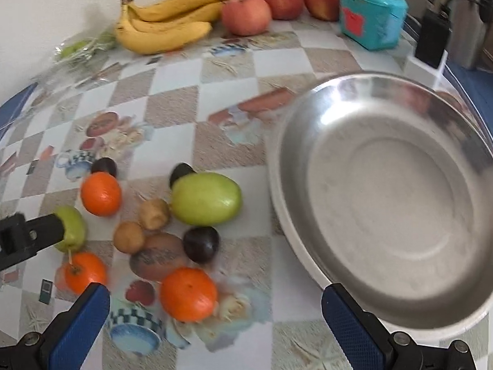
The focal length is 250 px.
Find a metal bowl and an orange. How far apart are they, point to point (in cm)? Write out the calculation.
Metal bowl: at (391, 200), depth ≈ 16.5 cm
Orange: at (189, 294), depth ≈ 14.9 cm
Offset across the image ≈ 16.9 cm
Depth offset = 16.5 − 14.9 = 1.6 cm
Total distance = √(offset across the image² + depth offset²) = √(16.9² + 1.6²) = 17.0 cm
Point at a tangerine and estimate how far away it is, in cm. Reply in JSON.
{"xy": [86, 268], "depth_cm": 17.5}
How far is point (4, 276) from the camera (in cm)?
23.1
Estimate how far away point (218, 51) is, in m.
0.291
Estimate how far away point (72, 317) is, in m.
0.075
